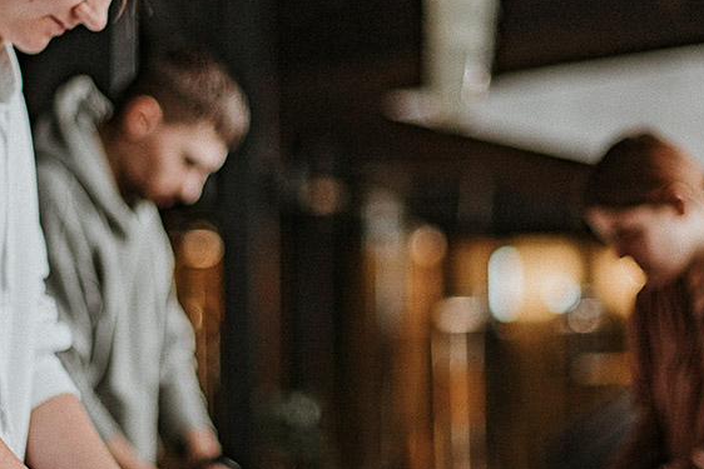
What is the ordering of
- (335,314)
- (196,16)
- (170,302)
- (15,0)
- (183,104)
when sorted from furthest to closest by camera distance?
(335,314)
(196,16)
(170,302)
(183,104)
(15,0)

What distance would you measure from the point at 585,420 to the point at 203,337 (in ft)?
10.2

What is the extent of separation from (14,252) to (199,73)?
137 cm

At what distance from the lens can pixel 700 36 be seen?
256 inches

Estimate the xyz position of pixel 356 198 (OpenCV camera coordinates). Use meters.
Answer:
(0.03, -0.28, 10.52)

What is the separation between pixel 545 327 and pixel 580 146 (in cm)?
275

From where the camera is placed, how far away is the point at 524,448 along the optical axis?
428 inches

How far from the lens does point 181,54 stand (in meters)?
3.09

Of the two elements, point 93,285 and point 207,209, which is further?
point 207,209

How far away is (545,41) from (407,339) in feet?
15.0

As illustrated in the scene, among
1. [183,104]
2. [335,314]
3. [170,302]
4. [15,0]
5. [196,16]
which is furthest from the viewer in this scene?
[335,314]

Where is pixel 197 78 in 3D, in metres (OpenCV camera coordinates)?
(-0.34, -0.35, 3.05)

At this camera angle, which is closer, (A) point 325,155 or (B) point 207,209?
(B) point 207,209

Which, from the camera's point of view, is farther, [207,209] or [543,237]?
[543,237]

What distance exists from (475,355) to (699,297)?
8140 mm

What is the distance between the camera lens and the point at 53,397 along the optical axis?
1.88 meters

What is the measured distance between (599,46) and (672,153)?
400cm

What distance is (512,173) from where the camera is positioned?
9268mm

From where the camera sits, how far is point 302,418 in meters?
6.63

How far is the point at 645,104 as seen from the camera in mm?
8609

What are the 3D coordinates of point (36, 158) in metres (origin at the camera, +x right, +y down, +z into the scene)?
(-0.72, -0.17, 3.14)

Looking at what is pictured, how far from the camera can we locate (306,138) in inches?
367

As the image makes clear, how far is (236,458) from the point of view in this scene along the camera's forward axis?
243 inches
